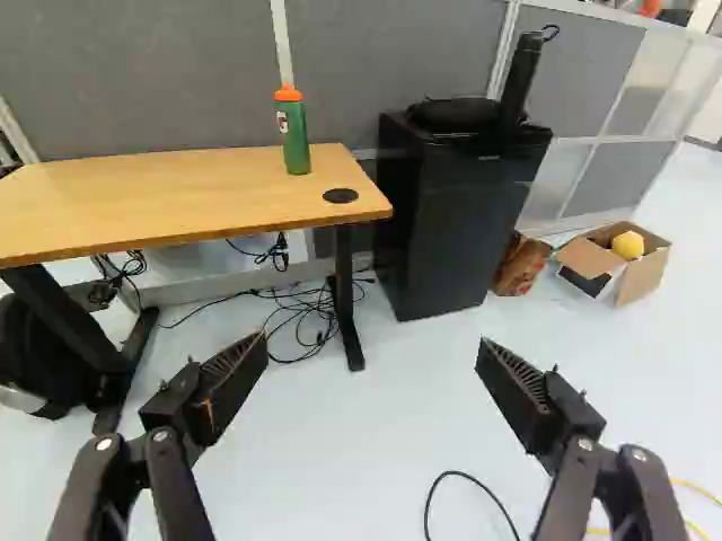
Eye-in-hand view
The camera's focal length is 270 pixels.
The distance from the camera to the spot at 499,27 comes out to 40.9 inches.
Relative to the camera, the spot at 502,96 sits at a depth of 33.7 inches.
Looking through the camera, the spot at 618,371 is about 44.0 inches away.
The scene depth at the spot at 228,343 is 46.2 inches.
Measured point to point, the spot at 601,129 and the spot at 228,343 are 89.9 inches apart.
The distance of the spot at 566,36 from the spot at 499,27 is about 14.3 inches.
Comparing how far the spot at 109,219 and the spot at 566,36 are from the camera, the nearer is the spot at 109,219.
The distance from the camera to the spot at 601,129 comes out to 59.4 inches.
